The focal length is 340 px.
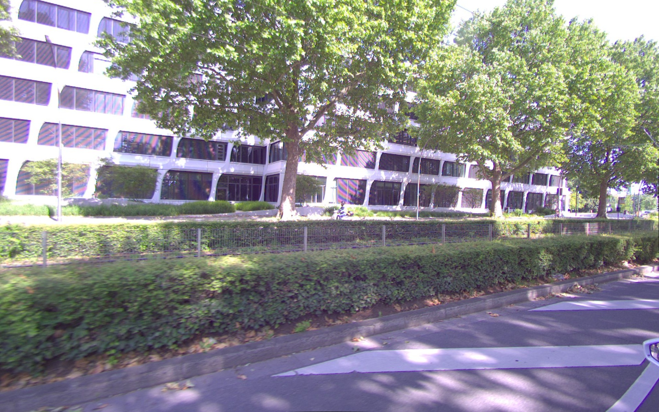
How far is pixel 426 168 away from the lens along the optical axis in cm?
4914

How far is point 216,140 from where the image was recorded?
3911 cm

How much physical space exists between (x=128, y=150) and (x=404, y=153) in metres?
32.9

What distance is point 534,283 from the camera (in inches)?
249

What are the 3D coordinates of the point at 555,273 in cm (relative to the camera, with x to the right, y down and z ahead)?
(481, 134, 728)

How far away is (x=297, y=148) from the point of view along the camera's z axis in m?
24.7

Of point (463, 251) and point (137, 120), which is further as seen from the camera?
point (137, 120)

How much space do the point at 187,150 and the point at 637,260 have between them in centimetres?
3810

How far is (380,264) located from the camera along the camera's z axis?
15.2 ft

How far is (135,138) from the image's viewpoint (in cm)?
3486

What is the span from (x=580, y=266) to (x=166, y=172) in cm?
3779

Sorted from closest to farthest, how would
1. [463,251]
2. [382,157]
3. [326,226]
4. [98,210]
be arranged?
[463,251], [326,226], [98,210], [382,157]

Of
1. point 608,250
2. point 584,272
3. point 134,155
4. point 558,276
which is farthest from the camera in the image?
point 134,155

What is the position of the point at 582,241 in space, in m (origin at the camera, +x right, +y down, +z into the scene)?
(5.76, 0.73, 7.77)

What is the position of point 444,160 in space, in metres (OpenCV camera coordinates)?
(16.66, -6.88, 50.16)

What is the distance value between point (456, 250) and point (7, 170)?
3924cm

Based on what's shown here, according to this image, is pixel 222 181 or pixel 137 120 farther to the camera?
pixel 222 181

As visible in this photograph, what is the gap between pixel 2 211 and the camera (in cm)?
1925

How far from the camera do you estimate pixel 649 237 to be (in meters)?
10.1

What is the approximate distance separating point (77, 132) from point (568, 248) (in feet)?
130

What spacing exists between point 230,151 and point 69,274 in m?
34.8

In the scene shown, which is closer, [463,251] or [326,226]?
[463,251]

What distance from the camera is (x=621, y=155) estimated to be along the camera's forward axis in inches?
1693
